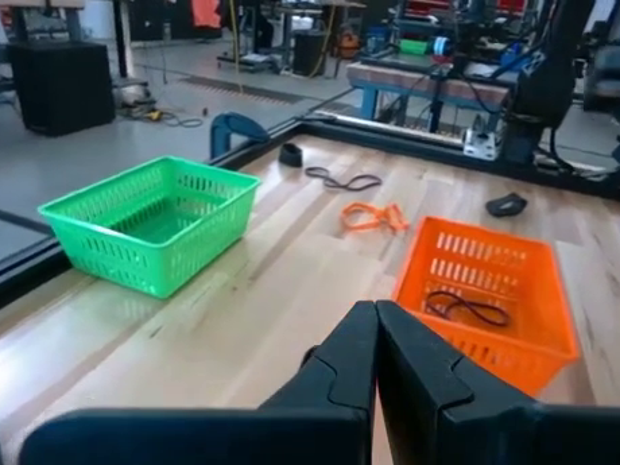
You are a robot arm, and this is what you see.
Which vertical edge of the picture, left or right, is furthest from the orange basket near <472, 262>?
=> left
If the photo were rotated 180 degrees, which side would the green basket near <148, 224> end up on, left or right?
=> right
If a pan meant to centre the orange basket near <472, 262> went the right way but far too far, which edge of the view would the orange basket near <472, 262> drift toward, left or right?
=> left
